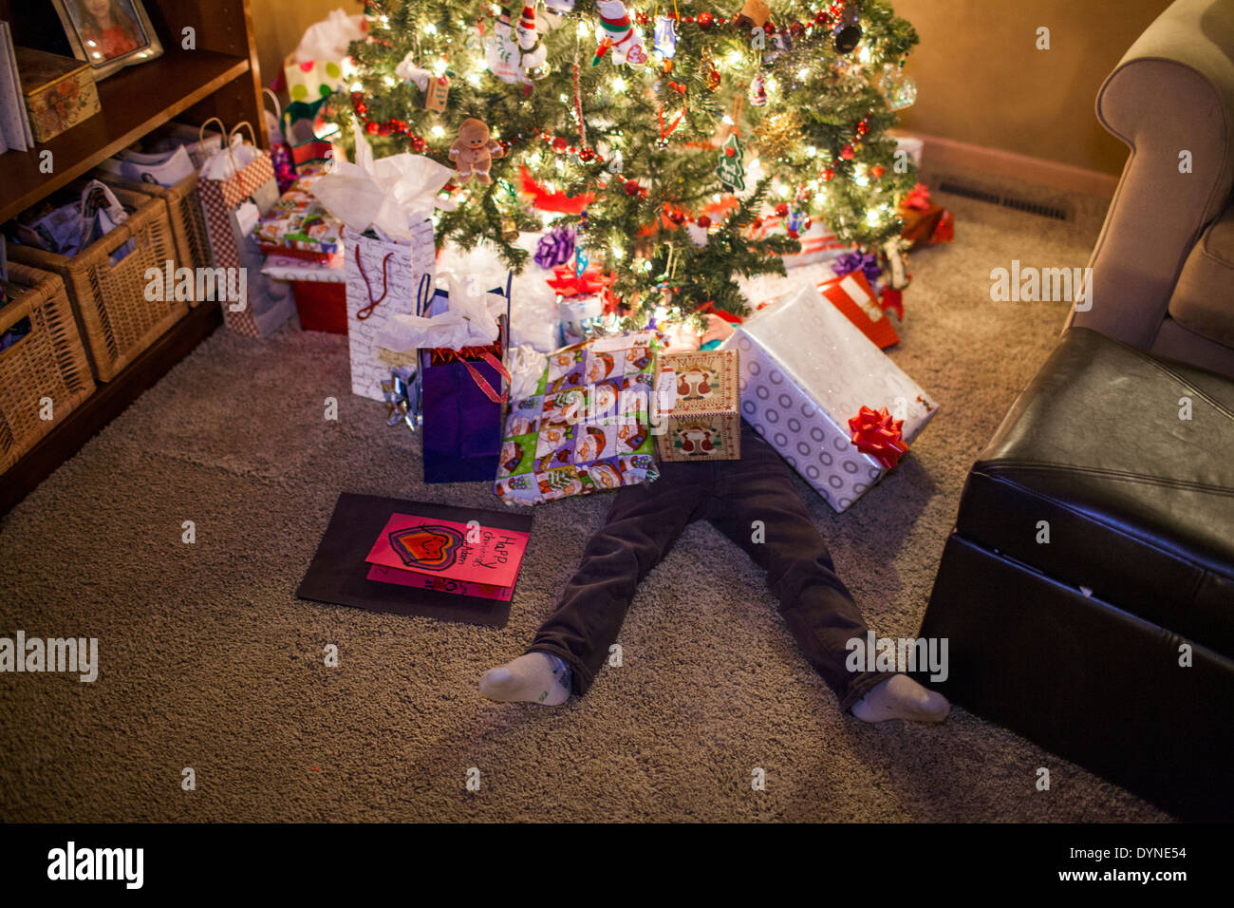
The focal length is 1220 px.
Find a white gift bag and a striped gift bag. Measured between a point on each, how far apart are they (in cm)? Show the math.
White gift bag: pixel (383, 298), depth ≈ 199.5 cm
Striped gift bag: pixel (239, 236), depth ≈ 211.6 cm
Offset in the image plane ≈ 30.0 cm
Depth offset = 211.6 - 199.5 = 12.1 cm
Straight-line distance = √(offset in the image plane² + depth offset²) = √(30.0² + 12.1²) = 32.3 cm
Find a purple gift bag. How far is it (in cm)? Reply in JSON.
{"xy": [461, 411], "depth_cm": 187.8}
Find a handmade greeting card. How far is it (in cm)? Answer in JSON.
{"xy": [451, 549], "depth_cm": 182.7}
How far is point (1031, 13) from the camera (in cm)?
254.8
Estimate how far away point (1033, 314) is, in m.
2.361
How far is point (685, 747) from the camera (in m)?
1.624
